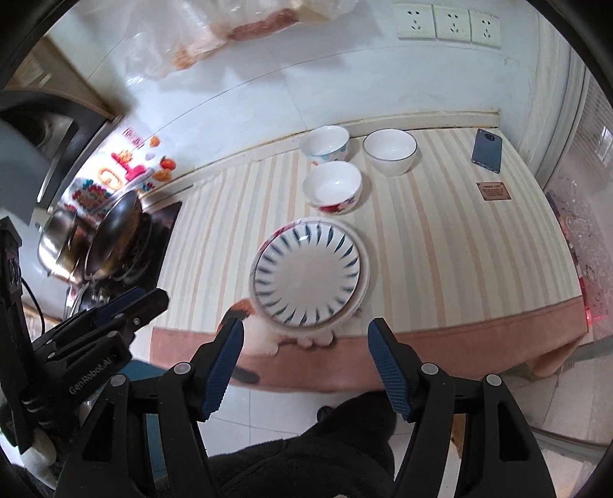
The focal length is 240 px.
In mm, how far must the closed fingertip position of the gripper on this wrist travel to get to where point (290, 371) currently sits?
266

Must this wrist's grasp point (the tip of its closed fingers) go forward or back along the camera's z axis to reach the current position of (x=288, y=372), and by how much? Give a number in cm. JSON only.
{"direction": "forward", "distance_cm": 22.2}

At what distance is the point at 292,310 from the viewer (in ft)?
1.208

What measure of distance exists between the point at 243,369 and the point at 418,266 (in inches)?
13.72

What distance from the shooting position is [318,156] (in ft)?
1.509

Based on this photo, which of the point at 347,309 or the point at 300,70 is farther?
the point at 300,70

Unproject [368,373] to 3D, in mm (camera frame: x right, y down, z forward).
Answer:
(93, 170, 315)

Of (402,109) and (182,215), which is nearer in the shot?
(402,109)

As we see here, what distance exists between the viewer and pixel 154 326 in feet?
1.605

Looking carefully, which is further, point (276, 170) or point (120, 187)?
point (120, 187)

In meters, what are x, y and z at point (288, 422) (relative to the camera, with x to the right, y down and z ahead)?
(-0.085, 0.812, 0.973)

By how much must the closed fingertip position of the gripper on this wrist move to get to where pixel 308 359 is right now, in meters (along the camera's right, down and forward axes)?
(0.004, 0.121, 0.223)

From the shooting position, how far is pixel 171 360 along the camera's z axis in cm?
43.3

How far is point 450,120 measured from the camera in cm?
44.6

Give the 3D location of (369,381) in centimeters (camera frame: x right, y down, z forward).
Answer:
(9.5, 18.1, 30.9)

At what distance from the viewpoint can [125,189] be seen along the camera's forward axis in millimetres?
685

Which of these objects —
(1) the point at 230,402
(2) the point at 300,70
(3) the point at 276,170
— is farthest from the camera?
(1) the point at 230,402

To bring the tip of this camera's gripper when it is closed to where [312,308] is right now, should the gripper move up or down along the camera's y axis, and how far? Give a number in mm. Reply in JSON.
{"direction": "down", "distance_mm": 39}

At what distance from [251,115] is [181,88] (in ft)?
0.651

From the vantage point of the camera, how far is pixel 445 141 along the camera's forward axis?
447mm

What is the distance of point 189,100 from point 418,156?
1.841ft

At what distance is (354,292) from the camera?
0.344 m

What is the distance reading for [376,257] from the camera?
390mm

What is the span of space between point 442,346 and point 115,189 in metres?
1.098

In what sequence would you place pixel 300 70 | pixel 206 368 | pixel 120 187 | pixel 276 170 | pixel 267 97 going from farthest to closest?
pixel 120 187, pixel 276 170, pixel 267 97, pixel 300 70, pixel 206 368

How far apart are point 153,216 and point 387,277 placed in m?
0.783

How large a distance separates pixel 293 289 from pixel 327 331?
0.097 m
